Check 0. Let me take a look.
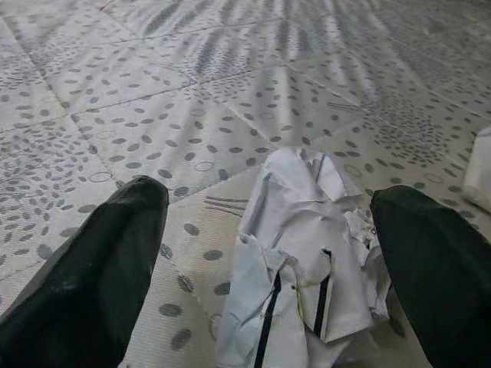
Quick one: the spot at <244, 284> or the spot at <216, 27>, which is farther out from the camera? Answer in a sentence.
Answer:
Measured from the camera, the farther of the spot at <216, 27> and the spot at <244, 284> is the spot at <216, 27>.
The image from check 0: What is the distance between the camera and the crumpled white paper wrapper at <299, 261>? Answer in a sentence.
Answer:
Seen from the camera, the crumpled white paper wrapper at <299, 261> lies at a depth of 9.5 cm.
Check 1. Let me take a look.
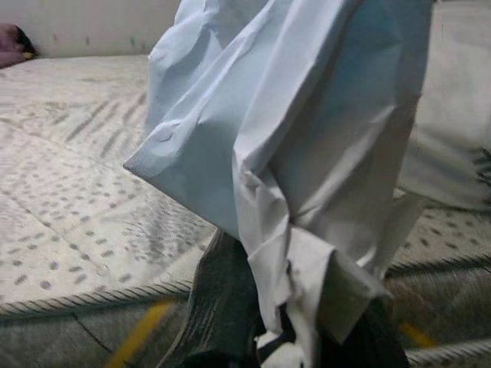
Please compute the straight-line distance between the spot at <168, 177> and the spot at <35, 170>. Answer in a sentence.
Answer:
As the crow flies, the spot at <168, 177> to the spot at <35, 170> is 37.9 cm.
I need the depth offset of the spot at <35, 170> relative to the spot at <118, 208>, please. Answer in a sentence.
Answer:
The extra depth of the spot at <35, 170> over the spot at <118, 208> is 7.9 cm.
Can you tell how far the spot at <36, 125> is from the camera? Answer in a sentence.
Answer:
From where the picture was taken, the spot at <36, 125> is about 52.8 cm away.
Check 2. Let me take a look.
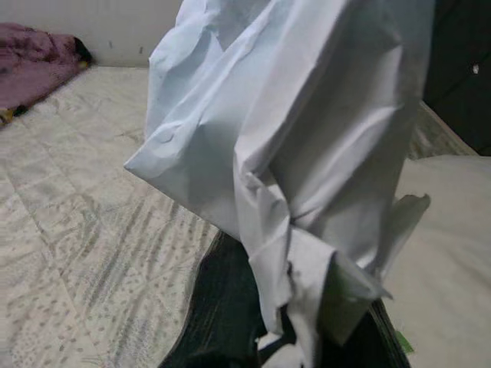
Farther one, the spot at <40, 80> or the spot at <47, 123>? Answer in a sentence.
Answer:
Of the spot at <40, 80> and the spot at <47, 123>, the more distant from the viewpoint is the spot at <40, 80>.
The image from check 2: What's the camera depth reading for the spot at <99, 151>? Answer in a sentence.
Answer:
The depth of the spot at <99, 151> is 77.3 cm.
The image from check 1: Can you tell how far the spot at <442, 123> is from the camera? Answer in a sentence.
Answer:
The image puts the spot at <442, 123> at a depth of 25.3 cm.
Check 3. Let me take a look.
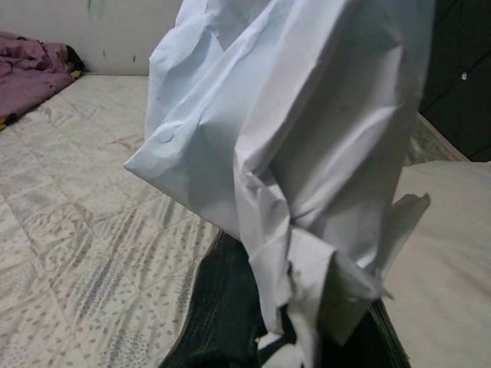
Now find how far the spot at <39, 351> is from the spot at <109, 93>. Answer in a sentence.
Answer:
In the real scene, the spot at <109, 93> and the spot at <39, 351> are separated by 89.2 cm, point to point.
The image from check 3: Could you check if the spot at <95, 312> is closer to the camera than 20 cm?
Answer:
no
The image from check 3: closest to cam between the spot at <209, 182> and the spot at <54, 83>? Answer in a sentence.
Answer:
Of the spot at <209, 182> and the spot at <54, 83>, the shallower in depth is the spot at <209, 182>.
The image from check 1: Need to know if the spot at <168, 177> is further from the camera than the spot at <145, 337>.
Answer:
no
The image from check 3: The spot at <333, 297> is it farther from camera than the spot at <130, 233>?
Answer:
no
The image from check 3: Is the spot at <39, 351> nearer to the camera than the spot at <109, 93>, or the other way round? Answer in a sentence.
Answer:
In the depth comparison of the spot at <109, 93> and the spot at <39, 351>, the closer one is the spot at <39, 351>.
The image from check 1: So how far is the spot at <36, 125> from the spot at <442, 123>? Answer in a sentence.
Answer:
distance from the spot at <36, 125> to the spot at <442, 123> is roughly 58.3 cm
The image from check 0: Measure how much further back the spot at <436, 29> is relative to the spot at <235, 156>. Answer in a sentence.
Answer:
Relative to the camera, the spot at <436, 29> is deeper than the spot at <235, 156> by 23.9 cm.
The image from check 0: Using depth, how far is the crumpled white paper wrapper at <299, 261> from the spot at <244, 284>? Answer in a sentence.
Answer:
The straight-line distance between the crumpled white paper wrapper at <299, 261> and the spot at <244, 284> is 2.2 cm.
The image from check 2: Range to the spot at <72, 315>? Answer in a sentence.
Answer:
The camera is separated from the spot at <72, 315> by 43.9 cm.
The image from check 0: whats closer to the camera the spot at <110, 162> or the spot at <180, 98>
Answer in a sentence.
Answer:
Looking at the spot at <110, 162> and the spot at <180, 98>, the camera sits closer to the spot at <110, 162>.
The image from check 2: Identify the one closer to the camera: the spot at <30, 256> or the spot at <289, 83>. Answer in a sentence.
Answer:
Weighing the spot at <30, 256> against the spot at <289, 83> for camera distance, the nearer is the spot at <289, 83>.
